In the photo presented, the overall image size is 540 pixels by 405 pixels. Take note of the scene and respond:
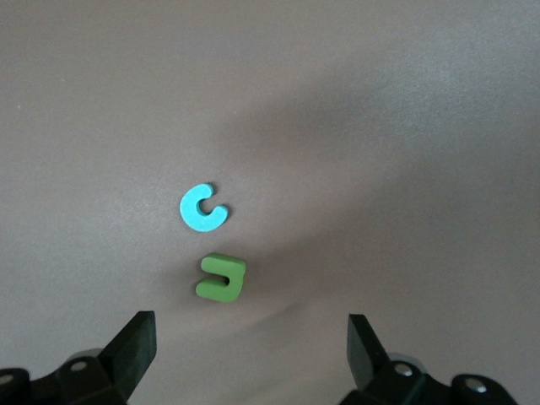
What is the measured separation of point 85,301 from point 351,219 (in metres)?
0.159

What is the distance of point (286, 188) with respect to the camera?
0.181 m

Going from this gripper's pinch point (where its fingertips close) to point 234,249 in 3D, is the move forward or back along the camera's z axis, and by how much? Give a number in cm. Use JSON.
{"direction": "forward", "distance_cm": 2.0}

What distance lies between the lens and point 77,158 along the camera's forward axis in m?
0.178

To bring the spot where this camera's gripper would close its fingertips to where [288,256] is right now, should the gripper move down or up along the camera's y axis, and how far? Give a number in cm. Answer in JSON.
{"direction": "up", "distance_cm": 3.4}

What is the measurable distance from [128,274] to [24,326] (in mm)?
69

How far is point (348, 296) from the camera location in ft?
0.616

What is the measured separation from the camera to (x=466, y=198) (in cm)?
18.3

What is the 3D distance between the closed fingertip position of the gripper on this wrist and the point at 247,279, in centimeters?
3.0

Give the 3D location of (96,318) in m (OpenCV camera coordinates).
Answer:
(-0.102, 0.065, 0.188)

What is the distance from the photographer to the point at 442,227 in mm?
184

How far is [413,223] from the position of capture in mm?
184

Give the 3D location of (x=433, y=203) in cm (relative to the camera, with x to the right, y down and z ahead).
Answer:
(9.0, -0.1, 18.3)

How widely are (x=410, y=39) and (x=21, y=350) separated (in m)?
0.281

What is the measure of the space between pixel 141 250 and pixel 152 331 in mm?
52

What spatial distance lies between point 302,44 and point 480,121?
0.106m

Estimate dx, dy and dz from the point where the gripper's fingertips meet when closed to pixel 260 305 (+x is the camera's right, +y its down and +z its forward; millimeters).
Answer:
(3, -5, 24)

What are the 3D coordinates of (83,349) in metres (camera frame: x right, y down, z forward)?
(-0.111, 0.084, 0.190)

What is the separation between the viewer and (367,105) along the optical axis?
177mm

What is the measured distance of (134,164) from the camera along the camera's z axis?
0.179 m

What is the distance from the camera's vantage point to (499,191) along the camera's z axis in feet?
0.598

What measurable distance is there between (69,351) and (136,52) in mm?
174
